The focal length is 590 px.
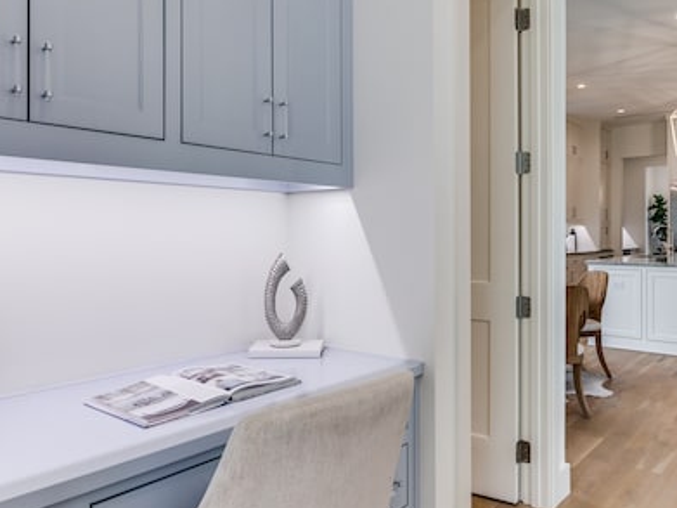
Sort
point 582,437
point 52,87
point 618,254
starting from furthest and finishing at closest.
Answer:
point 618,254 → point 582,437 → point 52,87

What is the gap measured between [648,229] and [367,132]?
9605 mm

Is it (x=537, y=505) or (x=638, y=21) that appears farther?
(x=638, y=21)

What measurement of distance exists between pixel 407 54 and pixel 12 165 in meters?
1.09

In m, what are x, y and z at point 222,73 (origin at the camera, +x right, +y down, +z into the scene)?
(-0.30, -0.47, 1.56)

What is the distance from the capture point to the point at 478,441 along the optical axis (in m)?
2.74

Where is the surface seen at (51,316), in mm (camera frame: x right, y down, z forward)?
(-726, 156, 1615)

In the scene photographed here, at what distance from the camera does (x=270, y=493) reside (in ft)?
3.39

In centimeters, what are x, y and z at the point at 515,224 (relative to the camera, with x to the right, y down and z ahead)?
(79, -13, 258)

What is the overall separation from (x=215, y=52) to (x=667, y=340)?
5343 millimetres

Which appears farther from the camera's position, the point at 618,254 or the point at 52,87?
the point at 618,254

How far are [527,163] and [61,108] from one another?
1.89 meters

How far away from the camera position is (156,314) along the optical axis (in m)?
1.84

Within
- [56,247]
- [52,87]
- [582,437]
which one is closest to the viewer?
[52,87]

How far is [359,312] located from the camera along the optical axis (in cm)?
196

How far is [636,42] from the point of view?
549 cm

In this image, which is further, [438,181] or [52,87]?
[438,181]

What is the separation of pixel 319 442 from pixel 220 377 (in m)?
0.60

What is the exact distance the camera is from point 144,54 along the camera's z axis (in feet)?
4.63

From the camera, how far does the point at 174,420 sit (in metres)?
1.30

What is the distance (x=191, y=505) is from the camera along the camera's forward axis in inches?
50.1

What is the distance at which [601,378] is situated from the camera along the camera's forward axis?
4.67 meters

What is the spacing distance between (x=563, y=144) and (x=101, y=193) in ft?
6.43
